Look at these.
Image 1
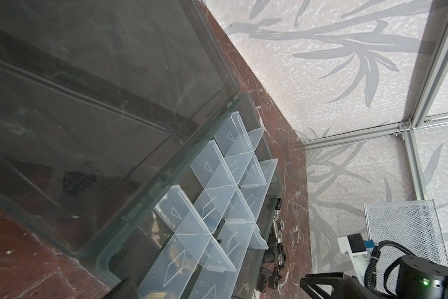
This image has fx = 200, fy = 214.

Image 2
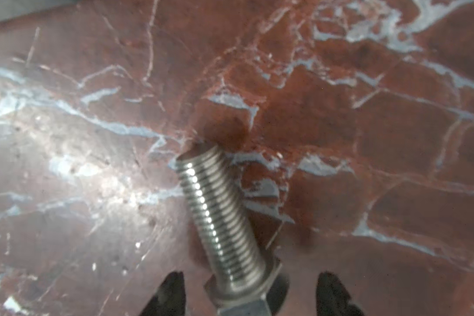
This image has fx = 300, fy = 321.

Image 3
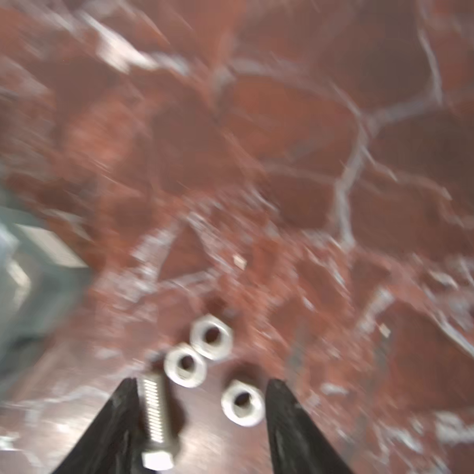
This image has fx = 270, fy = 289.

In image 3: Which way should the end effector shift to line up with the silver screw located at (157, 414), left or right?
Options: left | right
left
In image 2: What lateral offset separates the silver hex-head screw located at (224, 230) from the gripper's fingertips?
left 0.6 centimeters
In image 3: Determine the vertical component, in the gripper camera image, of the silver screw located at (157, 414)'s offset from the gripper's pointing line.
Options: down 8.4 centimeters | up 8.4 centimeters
down 8.4 centimeters
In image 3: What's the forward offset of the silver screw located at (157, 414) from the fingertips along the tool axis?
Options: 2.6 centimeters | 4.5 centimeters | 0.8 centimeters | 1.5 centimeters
4.5 centimeters
